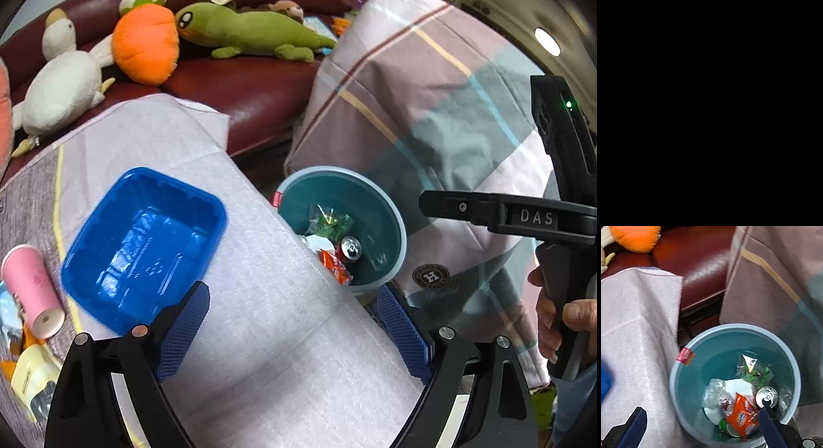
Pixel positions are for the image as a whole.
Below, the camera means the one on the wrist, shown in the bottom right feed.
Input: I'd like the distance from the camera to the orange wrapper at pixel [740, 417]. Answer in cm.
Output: The z-distance from the camera to the orange wrapper at pixel [740, 417] is 36.3 centimetres.
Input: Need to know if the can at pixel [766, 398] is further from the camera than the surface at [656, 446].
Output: Yep.
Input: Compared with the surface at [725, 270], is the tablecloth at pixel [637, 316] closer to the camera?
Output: Yep.
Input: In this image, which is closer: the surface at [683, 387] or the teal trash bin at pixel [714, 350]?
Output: Weighing the surface at [683, 387] against the teal trash bin at pixel [714, 350] for camera distance, the nearer is the surface at [683, 387].
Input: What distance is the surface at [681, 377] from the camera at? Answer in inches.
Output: The surface at [681, 377] lies at roughly 13.1 inches from the camera.
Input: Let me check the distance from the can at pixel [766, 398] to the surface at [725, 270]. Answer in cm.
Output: Measured in 3D, the distance from the can at pixel [766, 398] to the surface at [725, 270] is 38.5 centimetres.
